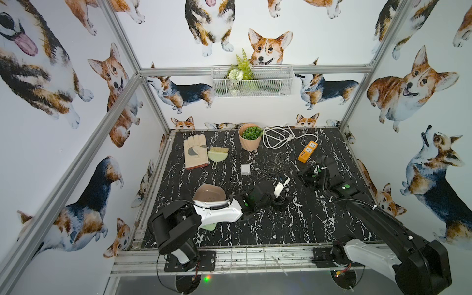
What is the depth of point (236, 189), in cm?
96.5
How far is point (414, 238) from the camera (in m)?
0.430
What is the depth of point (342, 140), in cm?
118.3
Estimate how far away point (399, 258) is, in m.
0.444
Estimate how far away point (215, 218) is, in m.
0.527
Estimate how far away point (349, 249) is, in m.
0.628
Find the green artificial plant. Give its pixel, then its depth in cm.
(252, 132), 102.7 cm
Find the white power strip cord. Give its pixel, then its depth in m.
(273, 137), 1.151 m
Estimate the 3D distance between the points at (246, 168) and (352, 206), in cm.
58.1
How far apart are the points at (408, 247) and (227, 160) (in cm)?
83.9
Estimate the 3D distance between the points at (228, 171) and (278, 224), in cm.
37.7
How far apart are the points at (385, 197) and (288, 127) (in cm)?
62.5
